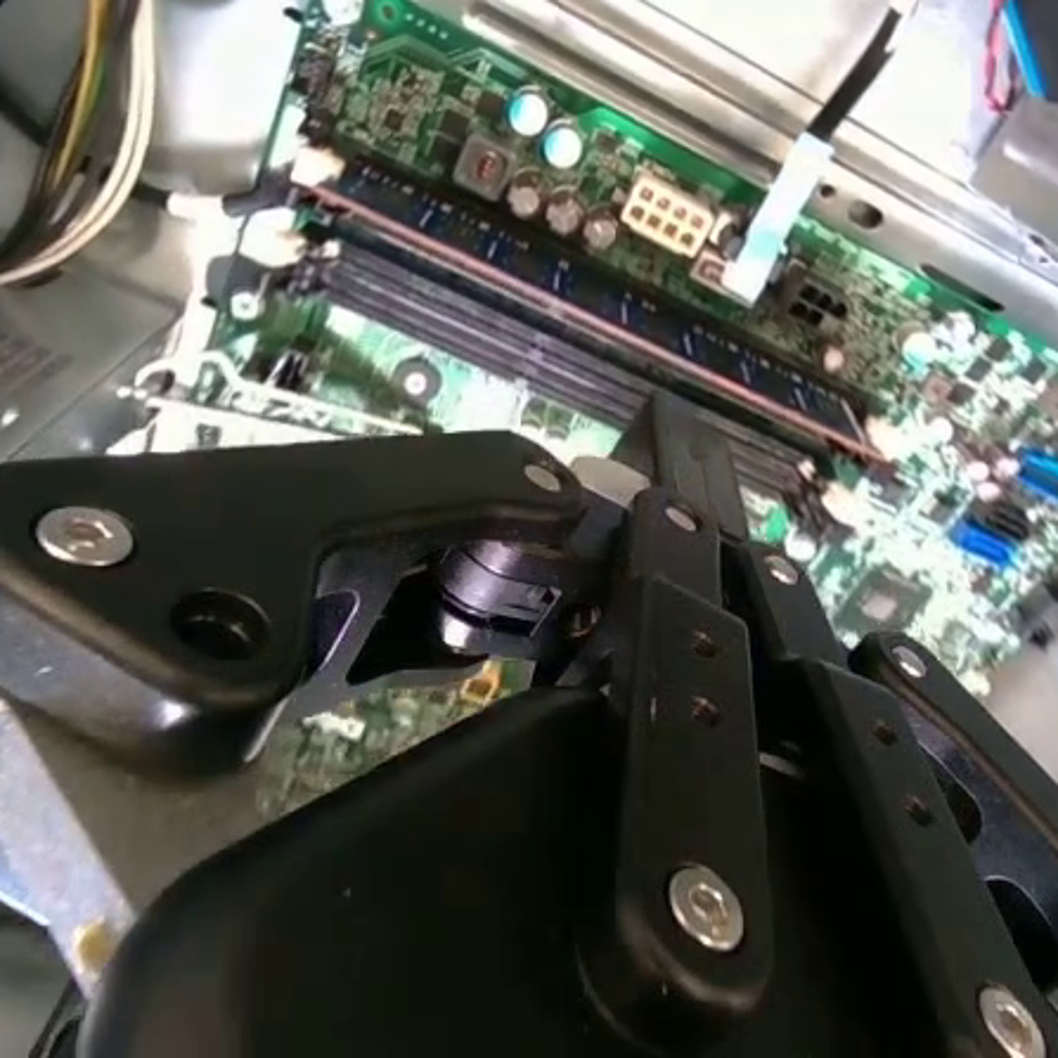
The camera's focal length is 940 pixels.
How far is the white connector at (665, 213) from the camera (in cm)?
20.1
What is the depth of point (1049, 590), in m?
0.27
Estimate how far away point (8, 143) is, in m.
0.21
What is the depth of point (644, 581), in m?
0.10
